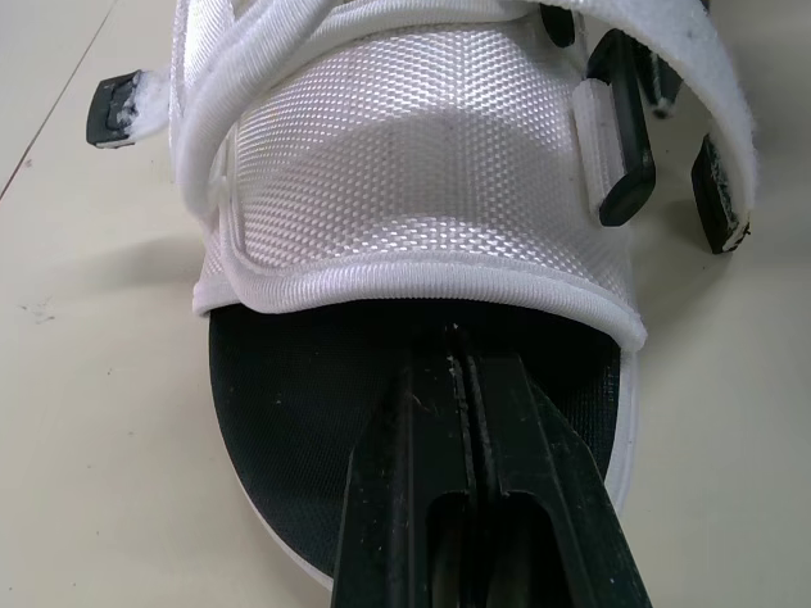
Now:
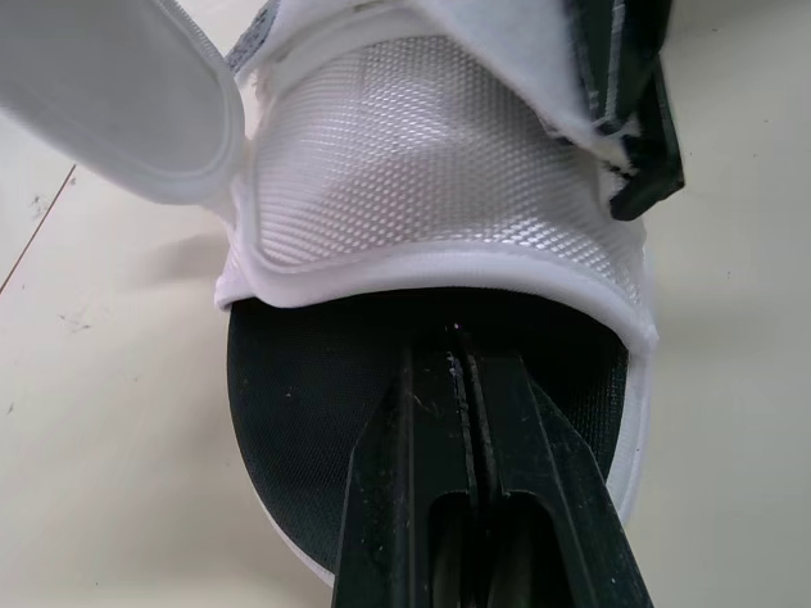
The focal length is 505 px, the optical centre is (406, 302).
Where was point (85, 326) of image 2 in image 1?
[49, 319]
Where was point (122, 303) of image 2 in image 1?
[88, 295]
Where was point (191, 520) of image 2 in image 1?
[172, 518]
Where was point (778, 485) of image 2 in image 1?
[739, 474]
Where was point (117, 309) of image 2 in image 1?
[83, 301]
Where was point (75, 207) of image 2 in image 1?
[31, 191]
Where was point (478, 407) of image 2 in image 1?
on the gripper
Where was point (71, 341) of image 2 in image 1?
[34, 335]
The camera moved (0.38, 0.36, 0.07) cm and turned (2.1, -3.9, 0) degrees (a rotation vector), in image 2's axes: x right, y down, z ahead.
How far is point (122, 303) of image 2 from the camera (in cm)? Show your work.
In image 1: (88, 295)
Lens distortion: small
With the camera's turn undone = (88, 295) rotated by (-2.1, 3.9, 0) degrees = (134, 313)
Shift in x = 134 - 122 = 12 px
Pixels from centre = 134 - 406 = -272 px
Depth = (focal length × move right - pixels from centre × move ahead) / shift = (505 × 0.38 - (-272) × 0.07) / 12 = (191.9 - (-19.04)) / 12 = 210.94 / 12 = 17.6 cm
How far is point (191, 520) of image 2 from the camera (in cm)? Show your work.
In image 1: (172, 518)
Lens distortion: small
With the camera's turn undone = (172, 518) rotated by (-2.1, 3.9, 0) degrees = (209, 534)
Shift in x = 209 - 191 = 18 px
Pixels from centre = 209 - 406 = -197 px
Depth = (focal length × move right - pixels from centre × move ahead) / shift = (505 × 0.38 - (-197) × 0.07) / 18 = (191.9 - (-13.79)) / 18 = 205.69 / 18 = 11.4 cm
